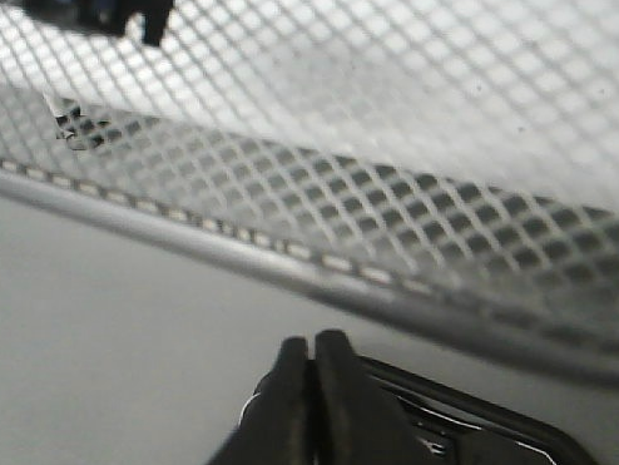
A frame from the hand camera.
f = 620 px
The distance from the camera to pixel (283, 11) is 20 centimetres.
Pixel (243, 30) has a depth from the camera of 21 centimetres.
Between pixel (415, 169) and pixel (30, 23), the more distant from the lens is pixel (30, 23).
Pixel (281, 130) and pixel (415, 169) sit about 5 centimetres from each other.
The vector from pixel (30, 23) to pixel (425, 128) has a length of 17 centimetres.
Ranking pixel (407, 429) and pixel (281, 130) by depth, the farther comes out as pixel (281, 130).
